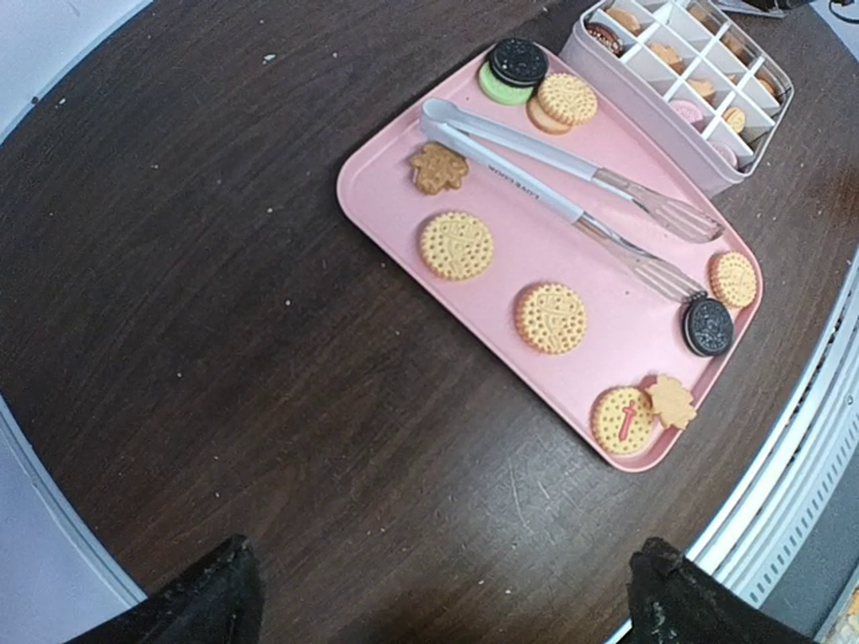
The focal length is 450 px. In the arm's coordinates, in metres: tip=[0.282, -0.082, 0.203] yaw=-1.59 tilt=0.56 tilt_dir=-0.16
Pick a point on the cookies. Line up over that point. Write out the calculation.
Cookies: at (455, 244)
Going straight down, the gripper lands at: (419, 455)
Error right in the picture: about 0.021 m
Error up in the picture: about 0.136 m
Picture right, in the arm's axes = (cos(yaw), sin(yaw)) = (cos(-1.59), sin(-1.59)) = (-0.019, -1.000)
Picture up, in the arm's axes = (-sin(yaw), cos(yaw)) = (1.000, -0.019)
Move = error right * picture right + error up * picture up = 0.021 * (-0.019, -1.000) + 0.136 * (1.000, -0.019) = (0.136, -0.024) m
Target = tip + move = (0.282, -0.082) + (0.136, -0.024) = (0.418, -0.106) m
Length of the move = sqrt(0.136^2 + (-0.024)^2) = 0.138 m
Lined up before the move (within 0.02 m)? 0.138 >= 0.02, so no
